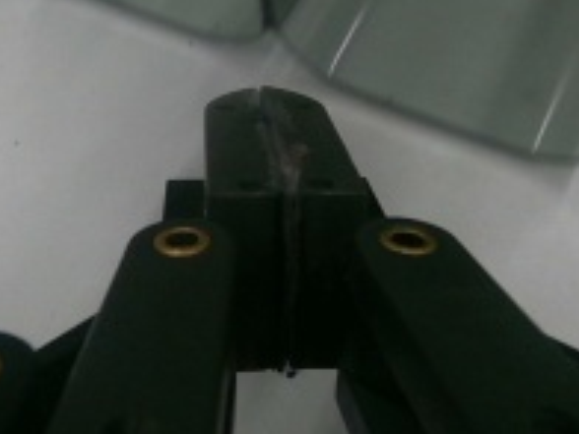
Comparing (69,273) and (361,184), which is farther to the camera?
(69,273)

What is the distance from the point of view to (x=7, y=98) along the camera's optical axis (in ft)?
0.408

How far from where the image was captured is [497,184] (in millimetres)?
114

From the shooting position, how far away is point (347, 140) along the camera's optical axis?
4.64 inches

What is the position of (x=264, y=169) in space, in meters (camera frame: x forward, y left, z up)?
(0.089, 0.004, 0.007)

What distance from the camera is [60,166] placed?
0.118 m

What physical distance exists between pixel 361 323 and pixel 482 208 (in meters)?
0.042

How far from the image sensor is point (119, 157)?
0.118 metres

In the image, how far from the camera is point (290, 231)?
0.279ft

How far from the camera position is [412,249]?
0.080 metres

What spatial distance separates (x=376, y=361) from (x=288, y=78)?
0.057 m

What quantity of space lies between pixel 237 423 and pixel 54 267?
0.042 m

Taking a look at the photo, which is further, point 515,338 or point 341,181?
point 341,181

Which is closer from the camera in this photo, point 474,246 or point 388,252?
point 388,252

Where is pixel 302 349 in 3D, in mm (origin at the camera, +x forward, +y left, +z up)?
(89, -2, -18)

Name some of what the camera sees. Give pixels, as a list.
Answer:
- box (423, 10)

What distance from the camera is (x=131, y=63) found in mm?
126
